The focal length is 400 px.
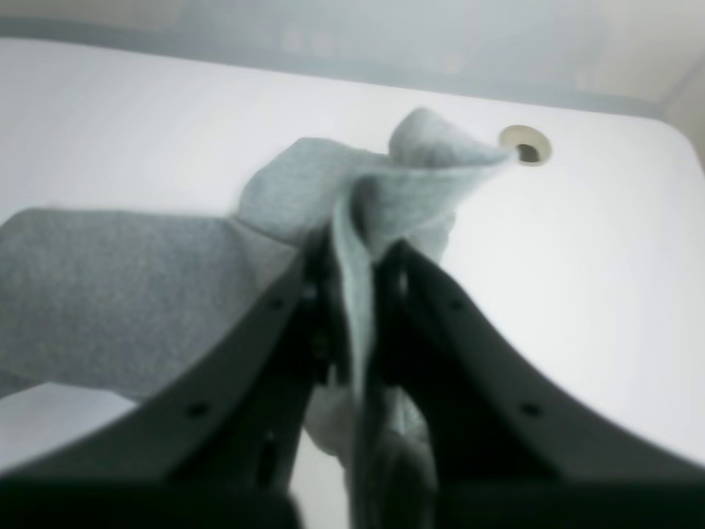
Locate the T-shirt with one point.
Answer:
(103, 294)

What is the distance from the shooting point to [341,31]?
52.0 cm

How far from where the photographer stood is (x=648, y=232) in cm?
44.5

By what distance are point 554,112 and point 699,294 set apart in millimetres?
284

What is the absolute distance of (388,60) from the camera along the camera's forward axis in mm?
544

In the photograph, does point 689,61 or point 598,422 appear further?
point 689,61

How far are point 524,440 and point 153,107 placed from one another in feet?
1.789

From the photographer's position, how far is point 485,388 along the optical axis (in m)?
0.062

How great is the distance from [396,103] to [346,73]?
0.096 metres

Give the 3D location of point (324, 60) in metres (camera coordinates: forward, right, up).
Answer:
(0.550, -0.037, 0.278)

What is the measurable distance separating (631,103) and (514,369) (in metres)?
0.669

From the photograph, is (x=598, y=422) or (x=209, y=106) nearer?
(x=598, y=422)

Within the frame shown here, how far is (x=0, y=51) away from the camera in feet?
1.676

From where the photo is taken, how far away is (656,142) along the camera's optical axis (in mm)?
520

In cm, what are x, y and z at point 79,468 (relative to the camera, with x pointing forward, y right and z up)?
(4.9, -3.2, -2.4)

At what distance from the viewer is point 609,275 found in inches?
16.24

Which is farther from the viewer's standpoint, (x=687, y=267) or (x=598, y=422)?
(x=687, y=267)

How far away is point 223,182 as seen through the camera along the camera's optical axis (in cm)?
43.9
